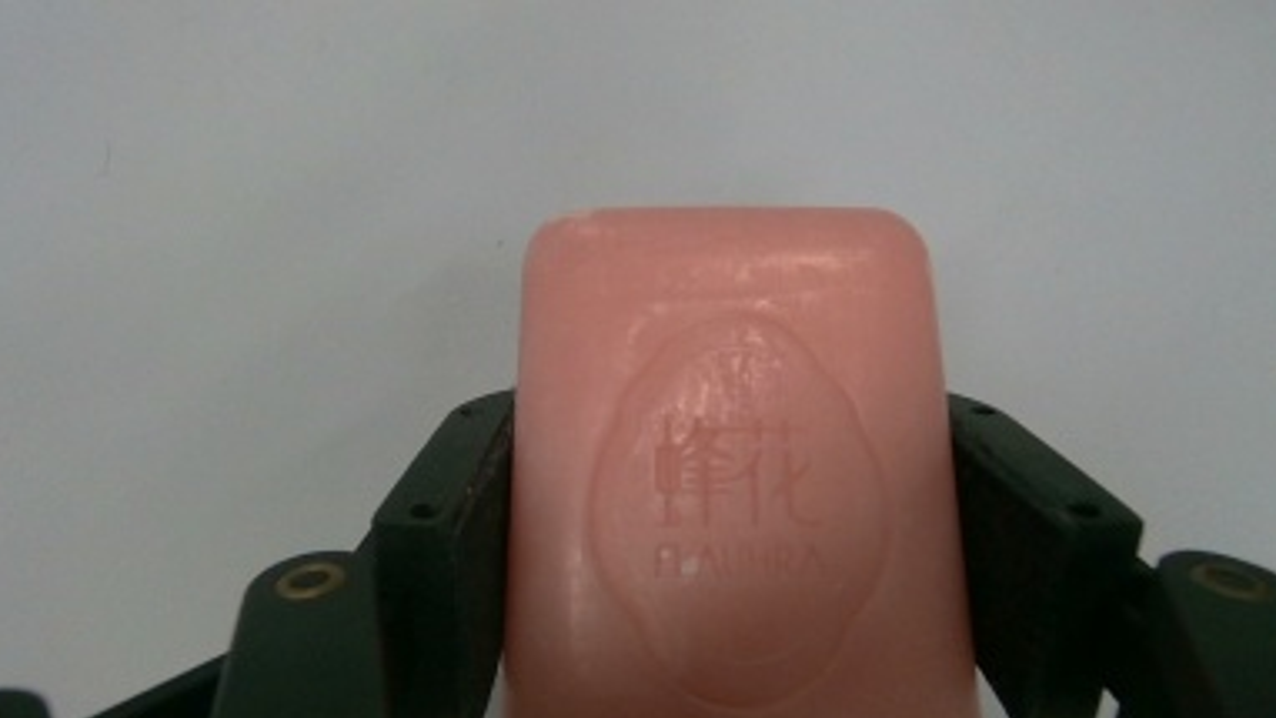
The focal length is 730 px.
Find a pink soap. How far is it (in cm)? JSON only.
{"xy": [736, 652], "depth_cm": 7.5}
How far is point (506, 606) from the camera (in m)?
0.081
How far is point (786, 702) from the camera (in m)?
0.074
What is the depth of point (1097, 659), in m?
0.071
